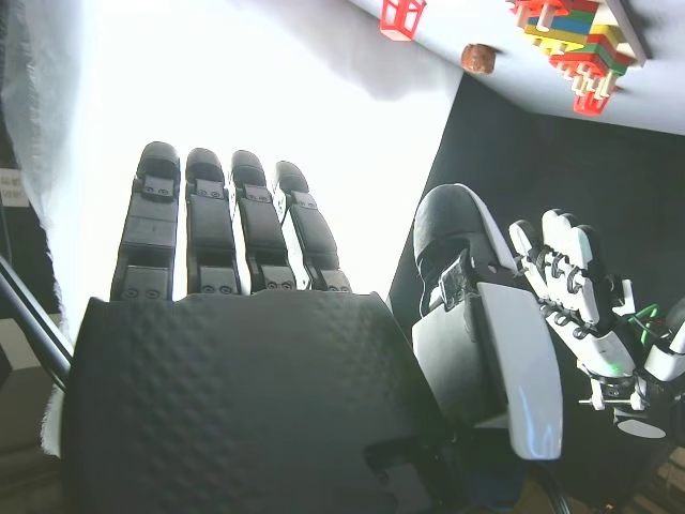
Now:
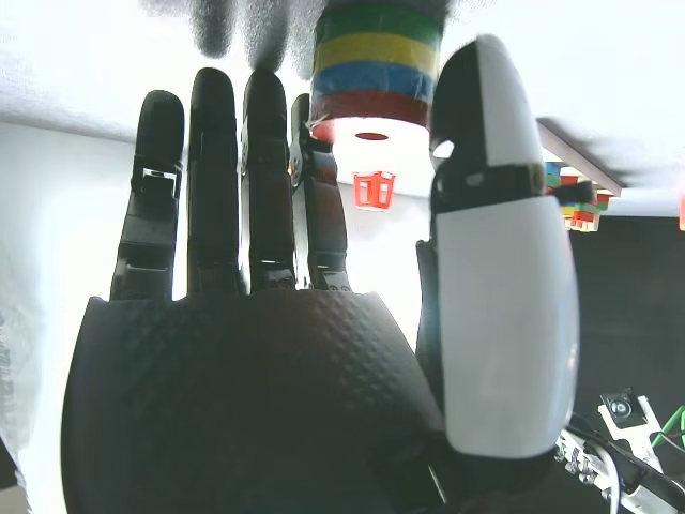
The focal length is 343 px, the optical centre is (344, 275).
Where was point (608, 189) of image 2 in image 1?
[631, 45]
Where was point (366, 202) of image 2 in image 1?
[391, 25]
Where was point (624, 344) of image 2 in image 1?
[608, 256]
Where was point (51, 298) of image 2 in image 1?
[79, 51]
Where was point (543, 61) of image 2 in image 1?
out of view
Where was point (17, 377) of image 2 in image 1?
[44, 124]
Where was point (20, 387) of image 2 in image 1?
[46, 134]
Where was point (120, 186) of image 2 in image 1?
out of view
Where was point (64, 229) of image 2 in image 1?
out of view
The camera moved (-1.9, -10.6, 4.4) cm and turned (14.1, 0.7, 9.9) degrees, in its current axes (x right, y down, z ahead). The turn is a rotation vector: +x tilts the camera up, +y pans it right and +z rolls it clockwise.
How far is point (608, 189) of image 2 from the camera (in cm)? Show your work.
Match in image 1: (631, 45)
Lens distortion: too large to triangulate
Depth by eye ≈ 31.8 cm
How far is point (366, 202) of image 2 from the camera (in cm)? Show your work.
Match in image 1: (391, 25)
Lens distortion: too large to triangulate
Depth by eye ≈ 39.1 cm
